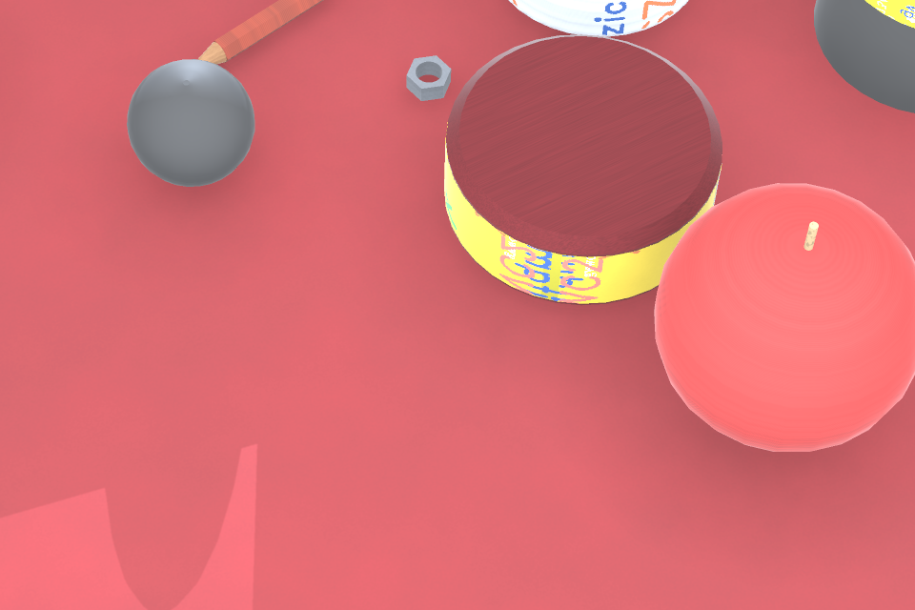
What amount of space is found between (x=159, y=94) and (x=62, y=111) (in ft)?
0.188

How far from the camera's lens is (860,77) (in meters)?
0.750

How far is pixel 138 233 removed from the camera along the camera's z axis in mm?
717

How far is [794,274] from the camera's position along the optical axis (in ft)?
2.060

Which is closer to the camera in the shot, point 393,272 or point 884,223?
point 884,223

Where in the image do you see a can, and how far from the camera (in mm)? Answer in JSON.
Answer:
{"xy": [579, 167], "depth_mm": 691}

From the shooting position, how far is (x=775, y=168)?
2.417 feet

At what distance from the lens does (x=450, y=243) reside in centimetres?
71.8

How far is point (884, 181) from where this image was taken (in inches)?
28.93

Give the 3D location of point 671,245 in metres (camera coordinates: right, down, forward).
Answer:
(0.064, -0.018, 0.690)

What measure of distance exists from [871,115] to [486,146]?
139 mm

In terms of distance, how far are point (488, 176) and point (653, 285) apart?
2.44 inches

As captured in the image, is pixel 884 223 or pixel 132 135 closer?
pixel 884 223

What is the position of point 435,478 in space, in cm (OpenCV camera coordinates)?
(-0.7, 5.1, 67.1)

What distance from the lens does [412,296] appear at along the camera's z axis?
70.6 cm

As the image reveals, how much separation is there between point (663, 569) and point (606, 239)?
0.324 ft

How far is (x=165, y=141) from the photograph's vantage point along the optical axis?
699mm

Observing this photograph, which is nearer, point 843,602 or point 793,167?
point 843,602
